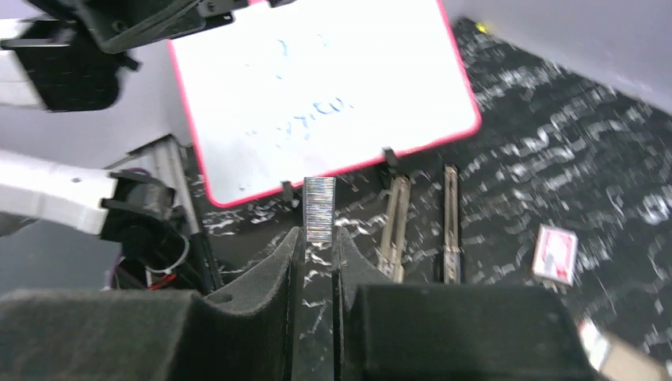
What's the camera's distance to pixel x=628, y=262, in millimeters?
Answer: 388 millimeters.
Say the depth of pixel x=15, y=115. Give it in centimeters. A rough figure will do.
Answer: 58 centimeters.
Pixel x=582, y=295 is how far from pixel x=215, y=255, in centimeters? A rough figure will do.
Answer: 47 centimeters.
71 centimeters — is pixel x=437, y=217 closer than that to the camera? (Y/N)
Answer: Y.
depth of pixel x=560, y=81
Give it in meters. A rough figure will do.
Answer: 0.61 meters.
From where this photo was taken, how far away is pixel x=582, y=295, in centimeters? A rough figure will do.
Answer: 37 centimeters.
